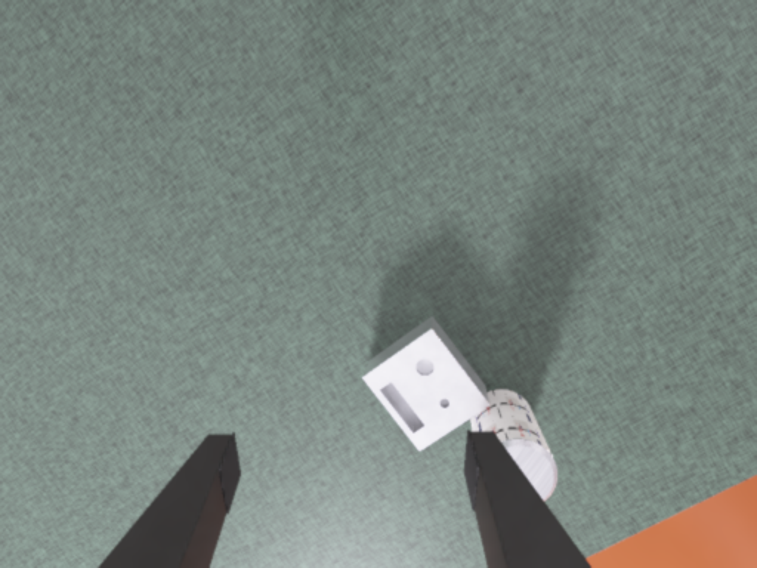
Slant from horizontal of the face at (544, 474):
1 degree
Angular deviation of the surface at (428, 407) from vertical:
90 degrees
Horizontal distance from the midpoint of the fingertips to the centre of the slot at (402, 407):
5.2 in
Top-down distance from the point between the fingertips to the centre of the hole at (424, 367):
3.5 in
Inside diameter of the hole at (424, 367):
0.7 in
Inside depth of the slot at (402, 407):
0.6 in
